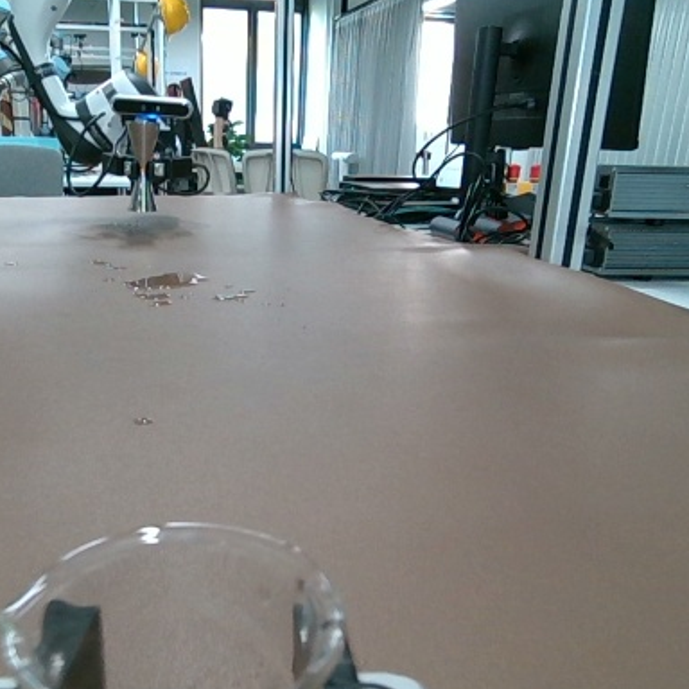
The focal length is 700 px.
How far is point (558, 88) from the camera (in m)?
0.680
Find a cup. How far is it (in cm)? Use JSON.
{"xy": [174, 652], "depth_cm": 15.2}
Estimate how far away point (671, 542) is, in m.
0.234
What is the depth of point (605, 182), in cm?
76.9
